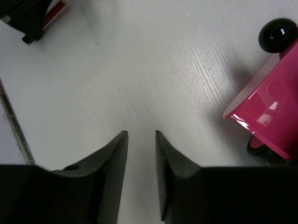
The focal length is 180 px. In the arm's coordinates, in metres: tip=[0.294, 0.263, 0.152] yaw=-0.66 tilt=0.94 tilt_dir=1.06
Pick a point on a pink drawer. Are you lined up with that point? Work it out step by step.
Pink drawer: at (267, 117)
Going straight down, the gripper lands at: (161, 128)
Error right in the picture ≈ 0.115 m
Error up in the picture ≈ 0.017 m
Picture right, in the arm's axes = (cos(yaw), sin(yaw)) = (cos(-0.66), sin(-0.66)) = (0.790, -0.613)
Picture up, in the arm's axes = (-sin(yaw), cos(yaw)) = (0.613, 0.790)
Move = error right × picture right + error up × picture up = 0.115 × (0.790, -0.613) + 0.017 × (0.613, 0.790) = (0.101, -0.057) m
Goal = tip + move = (0.294, 0.263) + (0.101, -0.057) = (0.395, 0.206) m
Length of the move = √(0.101² + (-0.057)²) = 0.116 m
Lined up (within 0.02 m)? 0.116 ≥ 0.02, so no
